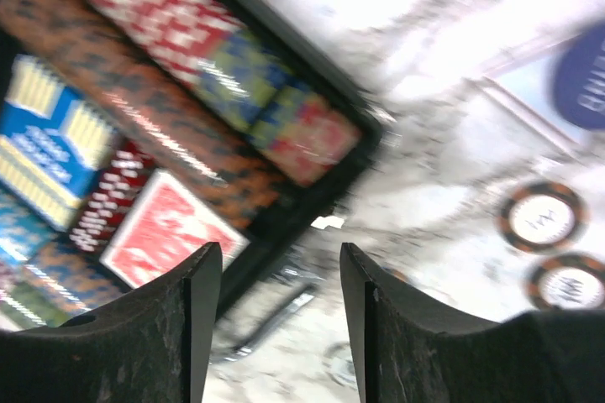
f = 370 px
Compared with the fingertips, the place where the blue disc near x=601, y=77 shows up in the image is higher.
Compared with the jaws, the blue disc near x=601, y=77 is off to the right.
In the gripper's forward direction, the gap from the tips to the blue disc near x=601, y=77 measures 69 mm.
